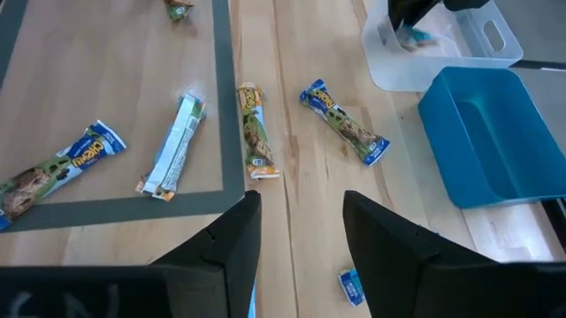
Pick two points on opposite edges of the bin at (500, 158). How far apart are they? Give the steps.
Physical size ≈ 14.4 cm
Opposite edges: (435, 157), (542, 119)
Size in pixels = √((542 - 435)² + (157 - 119)²) = 114 px
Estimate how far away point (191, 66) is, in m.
0.392
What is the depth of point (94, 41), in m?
0.383
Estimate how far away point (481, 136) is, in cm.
42.8
